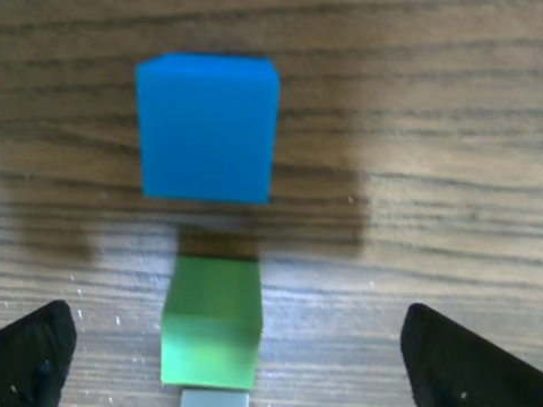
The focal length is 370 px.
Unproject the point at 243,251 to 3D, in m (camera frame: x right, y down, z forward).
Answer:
(-0.009, 0.015, 0.114)

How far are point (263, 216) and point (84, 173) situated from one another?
0.052 metres

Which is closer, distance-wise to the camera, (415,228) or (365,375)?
(415,228)

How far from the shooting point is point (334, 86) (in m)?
0.095

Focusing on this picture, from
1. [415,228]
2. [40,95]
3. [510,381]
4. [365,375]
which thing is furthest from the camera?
[365,375]

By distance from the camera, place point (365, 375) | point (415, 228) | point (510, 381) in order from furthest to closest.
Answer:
point (365, 375), point (415, 228), point (510, 381)

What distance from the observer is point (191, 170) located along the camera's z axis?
7.4 cm

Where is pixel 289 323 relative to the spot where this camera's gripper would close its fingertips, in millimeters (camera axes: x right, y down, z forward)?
(15, 10, 29)

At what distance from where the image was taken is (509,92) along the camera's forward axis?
9.9cm

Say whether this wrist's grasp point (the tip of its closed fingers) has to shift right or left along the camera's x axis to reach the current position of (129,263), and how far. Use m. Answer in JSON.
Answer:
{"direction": "left", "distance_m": 0.036}

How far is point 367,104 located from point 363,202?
0.028m

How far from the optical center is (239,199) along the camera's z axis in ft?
0.251

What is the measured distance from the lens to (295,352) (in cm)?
13.4

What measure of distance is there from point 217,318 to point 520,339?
11.3 centimetres

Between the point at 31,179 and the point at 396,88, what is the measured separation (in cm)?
10.2

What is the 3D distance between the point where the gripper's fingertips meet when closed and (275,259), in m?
0.024

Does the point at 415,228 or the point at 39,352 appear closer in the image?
the point at 39,352

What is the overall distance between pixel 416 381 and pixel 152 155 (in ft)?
0.233

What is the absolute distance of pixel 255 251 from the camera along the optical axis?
0.114 m

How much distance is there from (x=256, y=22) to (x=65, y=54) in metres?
0.047

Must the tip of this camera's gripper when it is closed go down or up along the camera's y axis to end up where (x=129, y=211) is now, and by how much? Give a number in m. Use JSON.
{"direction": "up", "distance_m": 0.029}

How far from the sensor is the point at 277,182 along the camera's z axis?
105 mm

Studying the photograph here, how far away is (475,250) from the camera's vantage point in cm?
11.9

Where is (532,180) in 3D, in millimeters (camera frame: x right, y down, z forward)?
(72, -6, 110)

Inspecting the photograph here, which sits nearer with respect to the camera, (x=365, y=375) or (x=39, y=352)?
(x=39, y=352)

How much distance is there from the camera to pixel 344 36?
3.55 inches

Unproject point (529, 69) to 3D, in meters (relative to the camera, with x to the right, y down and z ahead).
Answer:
(0.063, -0.033, 0.097)
